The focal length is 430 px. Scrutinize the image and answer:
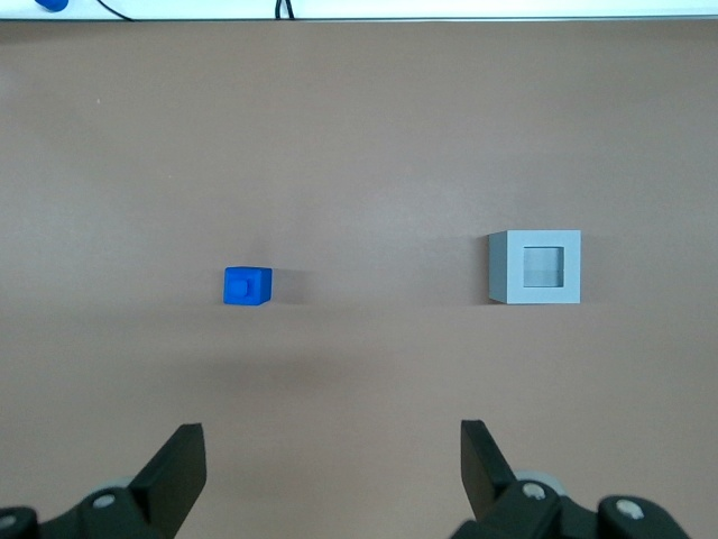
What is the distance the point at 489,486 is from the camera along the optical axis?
0.339 ft

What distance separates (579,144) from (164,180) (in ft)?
1.93

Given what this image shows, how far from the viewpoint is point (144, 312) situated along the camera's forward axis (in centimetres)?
61.3

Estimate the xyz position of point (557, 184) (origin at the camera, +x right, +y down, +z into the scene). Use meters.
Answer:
(0.271, -0.120, 0.605)

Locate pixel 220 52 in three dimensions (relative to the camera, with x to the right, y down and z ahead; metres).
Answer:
(-0.202, -0.306, 0.602)

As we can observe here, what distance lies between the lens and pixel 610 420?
2.014 ft

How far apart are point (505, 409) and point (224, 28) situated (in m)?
0.67

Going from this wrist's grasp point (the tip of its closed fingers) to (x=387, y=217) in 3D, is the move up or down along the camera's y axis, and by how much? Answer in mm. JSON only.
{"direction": "up", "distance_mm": 127}

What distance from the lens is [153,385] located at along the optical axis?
61.5cm

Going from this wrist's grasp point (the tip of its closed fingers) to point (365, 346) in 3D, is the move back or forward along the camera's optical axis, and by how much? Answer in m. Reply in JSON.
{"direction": "forward", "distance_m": 0.458}

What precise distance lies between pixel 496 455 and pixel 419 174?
0.53 meters

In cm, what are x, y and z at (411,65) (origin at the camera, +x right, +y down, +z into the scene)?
(6.6, -28.6, 60.2)

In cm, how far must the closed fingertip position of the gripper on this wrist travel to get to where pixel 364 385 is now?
47.2

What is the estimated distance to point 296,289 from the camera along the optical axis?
2.005 ft

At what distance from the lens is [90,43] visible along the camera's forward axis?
0.60 metres

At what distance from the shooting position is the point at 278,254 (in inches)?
24.00

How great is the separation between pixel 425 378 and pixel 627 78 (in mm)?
510

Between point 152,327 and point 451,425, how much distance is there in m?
0.45

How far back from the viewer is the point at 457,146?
604 millimetres

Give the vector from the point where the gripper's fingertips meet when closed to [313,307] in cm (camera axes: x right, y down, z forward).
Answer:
(-6.1, -0.1, 45.7)

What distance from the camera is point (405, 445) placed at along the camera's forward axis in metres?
0.62

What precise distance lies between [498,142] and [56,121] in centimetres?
62.4
